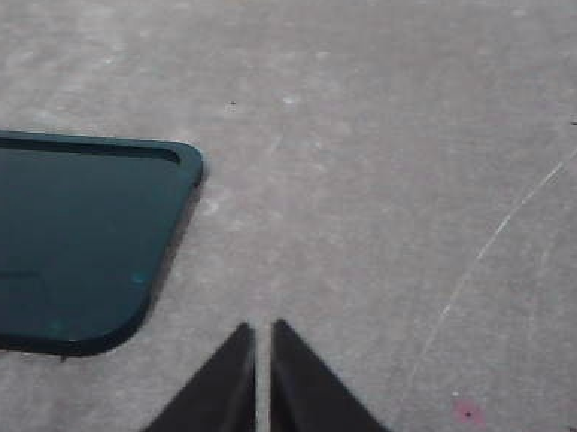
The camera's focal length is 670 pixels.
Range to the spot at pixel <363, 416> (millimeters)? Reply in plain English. From the lens, the spot at pixel <363, 416> is about 89 mm away.
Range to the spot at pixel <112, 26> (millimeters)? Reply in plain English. From the lens, the spot at pixel <112, 26> is about 575 mm away.
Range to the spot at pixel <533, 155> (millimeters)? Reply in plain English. From the lens, the spot at pixel <533, 155> is about 412 mm away.
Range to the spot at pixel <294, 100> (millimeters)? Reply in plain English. From the lens, the spot at pixel <294, 100> is about 466 mm away.
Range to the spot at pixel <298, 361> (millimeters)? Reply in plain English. From the lens, the spot at pixel <298, 361> is about 105 mm away.
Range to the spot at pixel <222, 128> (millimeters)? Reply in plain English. From the lens, the spot at pixel <222, 128> is about 432 mm away.
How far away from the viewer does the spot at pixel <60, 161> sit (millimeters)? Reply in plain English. The camera depth at the spot at pixel <60, 161> is 388 mm.
